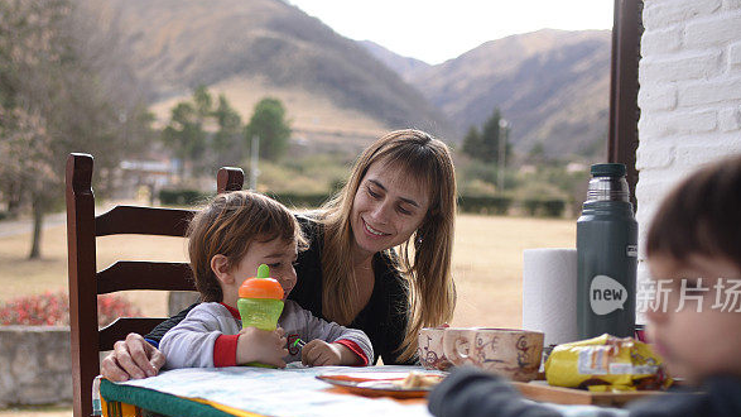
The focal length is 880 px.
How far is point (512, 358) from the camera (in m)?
1.184
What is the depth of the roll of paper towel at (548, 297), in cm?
142.6
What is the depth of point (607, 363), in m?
1.081
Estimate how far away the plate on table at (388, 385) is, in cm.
109.9
